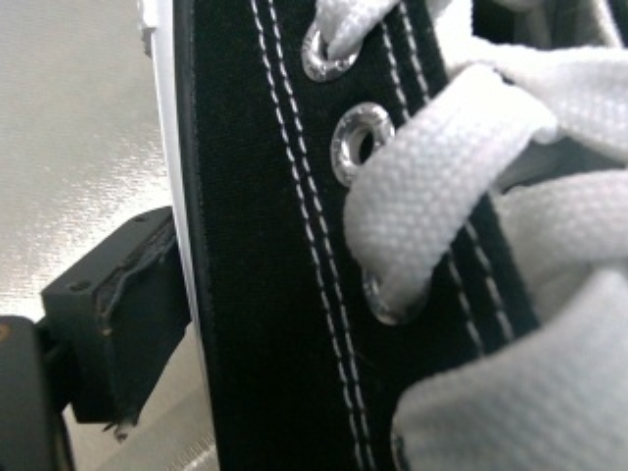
Q1. Guess how far pixel [403, 197] is from the lens. [millimeters] Answer in a sentence.
A1. In camera coordinates, pixel [403, 197] has a depth of 55 mm.

Q2. Work out how far pixel [104, 191] is from the camera's viewpoint. [millimeters] Answer in a sentence.
A2. From the viewpoint of this photo, pixel [104, 191] is 326 mm away.

Q3. Pixel [403, 197] is how far from pixel [36, 61] in millimeters? Answer in a sentence.
A3. The estimated distance from pixel [403, 197] to pixel [36, 61] is 373 mm.

Q4. Distance of pixel [55, 71] from the lens in millimeters? Answer in a sentence.
A4. The distance from the camera to pixel [55, 71] comes out to 330 mm.

Q5. What distance is pixel [36, 61] from the camera at in millimeters? Answer in a sentence.
A5. From where the picture was taken, pixel [36, 61] is about 329 mm away.

Q6. I want to know how far pixel [89, 104] is from the camera. [millimeters] Answer in a sentence.
A6. In this image, the depth of pixel [89, 104] is roughly 331 mm.

Q7. How much distance separates the camera from pixel [4, 103] in millimeters? Answer in a sentence.
A7. The photo places pixel [4, 103] at a depth of 324 mm.

